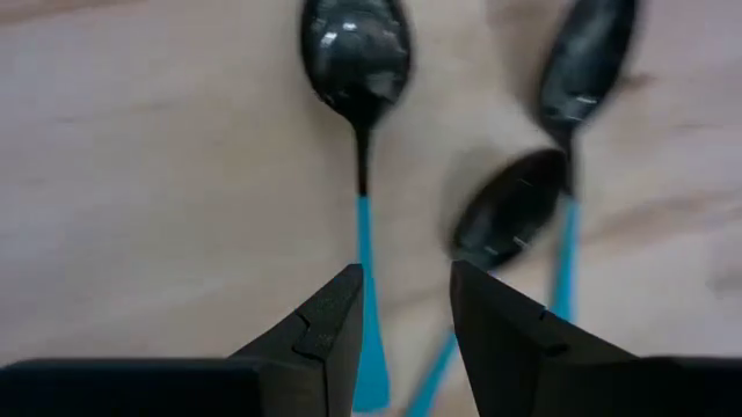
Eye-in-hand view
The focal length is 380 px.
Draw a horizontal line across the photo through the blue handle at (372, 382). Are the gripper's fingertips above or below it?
above
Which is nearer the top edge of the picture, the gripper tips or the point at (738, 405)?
the gripper tips
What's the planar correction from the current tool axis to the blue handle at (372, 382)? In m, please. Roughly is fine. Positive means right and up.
(-0.01, -0.08)
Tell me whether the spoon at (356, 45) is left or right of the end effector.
left
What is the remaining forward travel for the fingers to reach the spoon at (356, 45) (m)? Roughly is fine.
0.04
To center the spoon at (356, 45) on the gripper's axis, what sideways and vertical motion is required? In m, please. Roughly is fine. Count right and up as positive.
(-0.02, 0.07)
